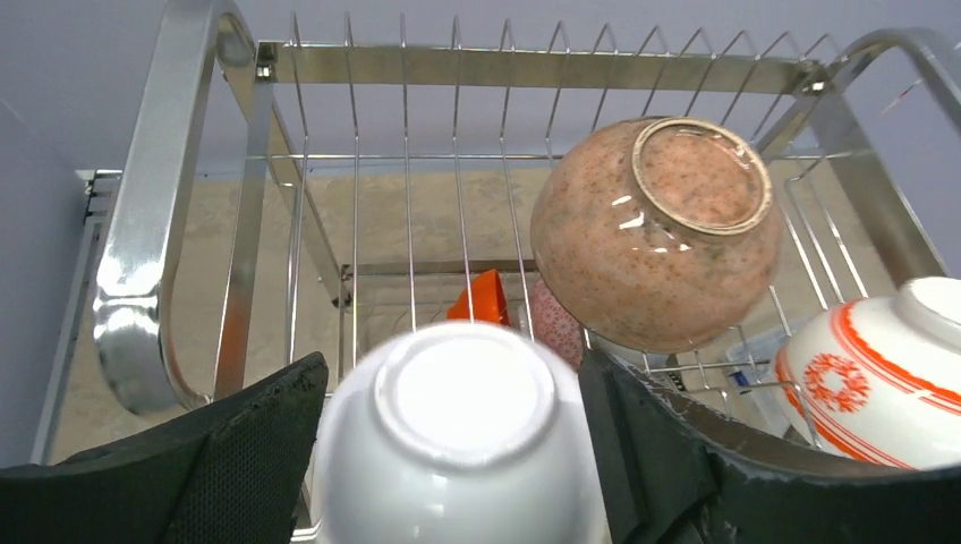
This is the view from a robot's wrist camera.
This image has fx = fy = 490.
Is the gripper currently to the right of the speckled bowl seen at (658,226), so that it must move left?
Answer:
nope
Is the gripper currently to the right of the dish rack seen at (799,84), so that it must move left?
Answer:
nope
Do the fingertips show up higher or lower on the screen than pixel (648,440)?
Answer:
higher
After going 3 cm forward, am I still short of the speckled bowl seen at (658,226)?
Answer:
yep
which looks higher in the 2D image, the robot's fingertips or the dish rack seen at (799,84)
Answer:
the dish rack seen at (799,84)
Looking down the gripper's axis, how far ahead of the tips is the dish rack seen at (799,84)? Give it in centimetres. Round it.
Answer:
24
